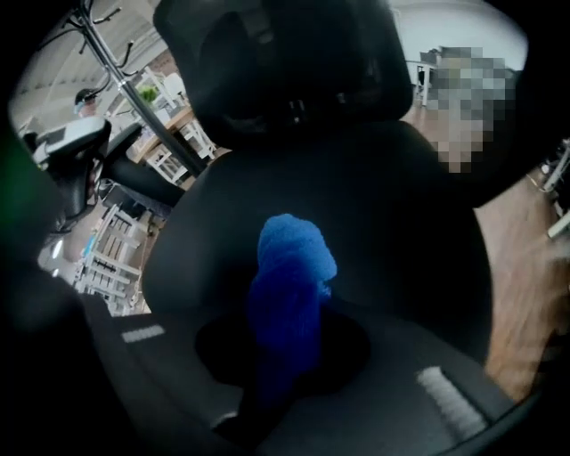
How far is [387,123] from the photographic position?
19.2cm

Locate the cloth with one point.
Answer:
(290, 284)

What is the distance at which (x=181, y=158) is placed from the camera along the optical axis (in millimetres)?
427

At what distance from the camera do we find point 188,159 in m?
0.45

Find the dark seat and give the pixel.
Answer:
(382, 223)
